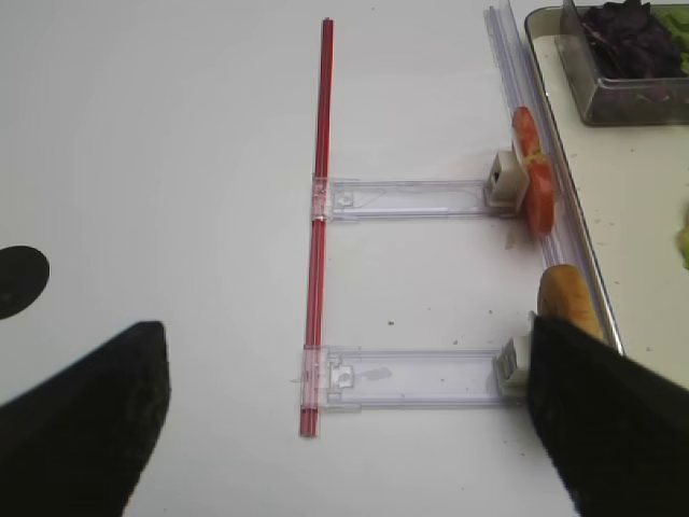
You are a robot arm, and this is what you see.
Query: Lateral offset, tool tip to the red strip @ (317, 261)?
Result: left by 1.9 centimetres
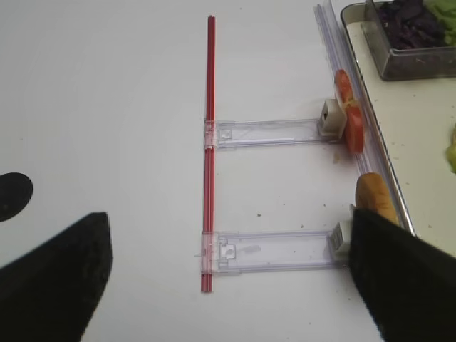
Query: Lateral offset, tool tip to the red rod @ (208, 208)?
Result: left by 2.0 centimetres
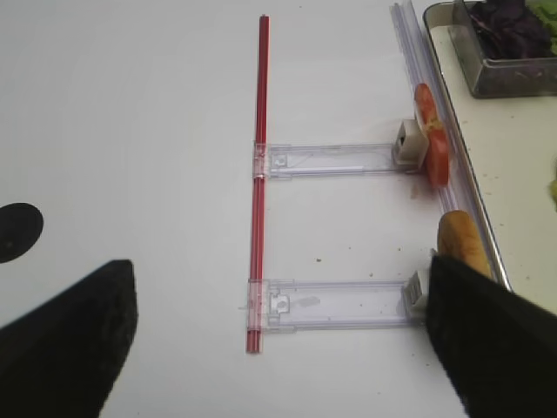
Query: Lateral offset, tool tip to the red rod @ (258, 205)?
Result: left by 1.8 centimetres
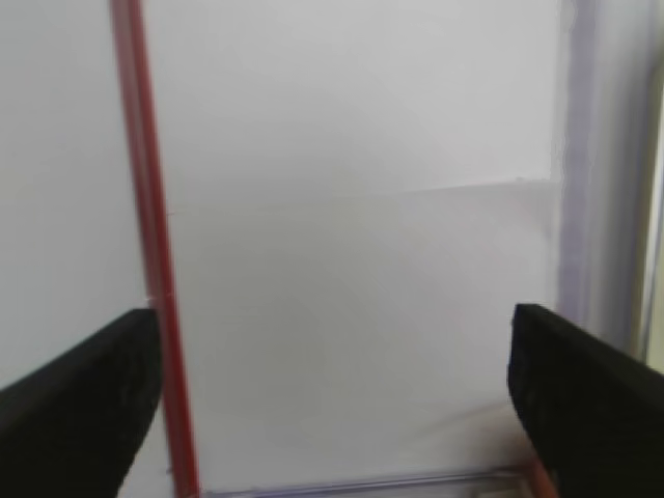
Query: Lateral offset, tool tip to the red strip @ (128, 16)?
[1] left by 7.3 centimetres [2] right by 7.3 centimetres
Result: [1]
